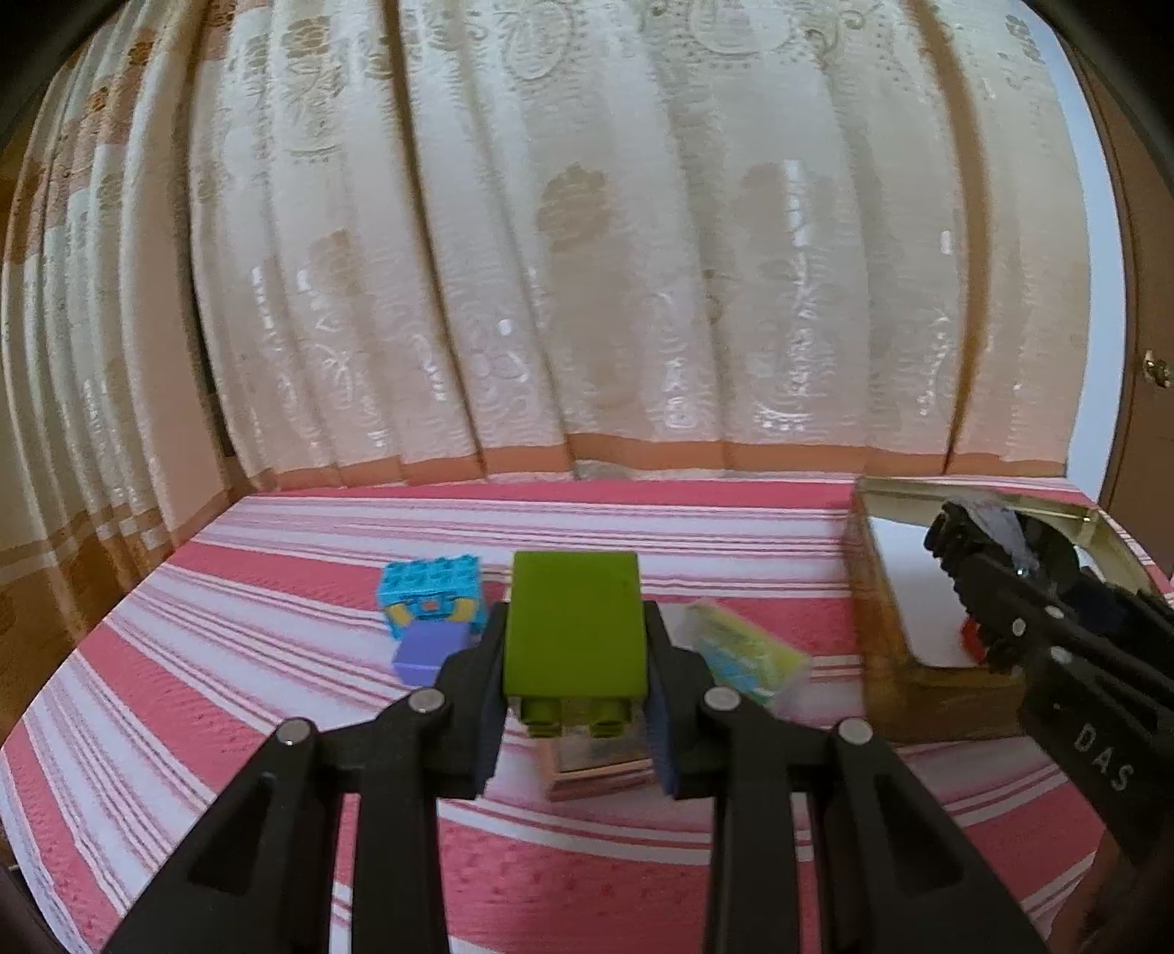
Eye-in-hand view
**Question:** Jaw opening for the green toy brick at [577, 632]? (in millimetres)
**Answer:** 31 millimetres

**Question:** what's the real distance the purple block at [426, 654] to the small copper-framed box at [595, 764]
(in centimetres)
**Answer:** 11.2 centimetres

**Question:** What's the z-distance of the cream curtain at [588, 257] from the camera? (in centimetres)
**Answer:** 35.6 centimetres

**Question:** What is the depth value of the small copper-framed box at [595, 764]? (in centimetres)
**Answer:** 16.5 centimetres

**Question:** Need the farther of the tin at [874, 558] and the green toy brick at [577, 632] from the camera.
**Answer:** the tin

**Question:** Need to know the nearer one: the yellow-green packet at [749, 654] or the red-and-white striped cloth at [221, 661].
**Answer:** the yellow-green packet

